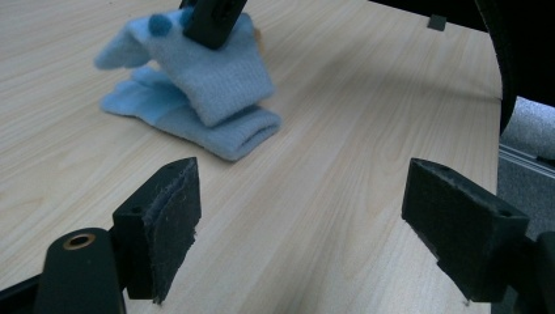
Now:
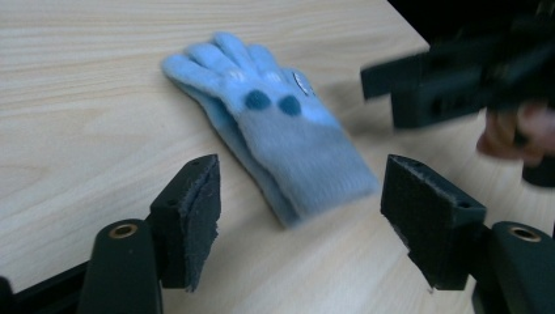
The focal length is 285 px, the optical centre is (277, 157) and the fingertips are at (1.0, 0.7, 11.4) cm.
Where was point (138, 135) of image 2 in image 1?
[98, 155]
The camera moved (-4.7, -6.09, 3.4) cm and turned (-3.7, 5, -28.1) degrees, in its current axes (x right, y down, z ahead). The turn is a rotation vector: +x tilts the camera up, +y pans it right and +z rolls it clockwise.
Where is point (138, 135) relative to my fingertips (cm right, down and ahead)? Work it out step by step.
Match in image 1: (98, 155)
Lens distortion: small
With the camera's turn undone = (98, 155) rotated by (3.7, -5, 28.1) degrees = (88, 40)
Parallax in y = 40 - 135 = -95 px
Pixels from centre = 40 - 157 = -117 px
Depth = (focal length * move down - pixels from centre * move ahead) / parallax = (285 * (-6.09) - (-117) * 3.4) / (-95) = (-1735.65 - (-397.8)) / (-95) = -1337.85 / (-95) = 14.1 cm
Right of the camera = (x - centre x) * depth / focal length = (138 - 277) * 14.1 / 285 = -6.9 cm
Down from the camera = (y - centre y) * depth / focal length = (135 - 157) * 14.1 / 285 = -1.1 cm
From the fingertips = (right, down, depth) - fingertips = (-6.9, -1.1, 14.1) - (1.0, 0.7, 11.4) = (-7.9, -1.8, 2.7) cm
Would the fingertips close on that exact spot? no
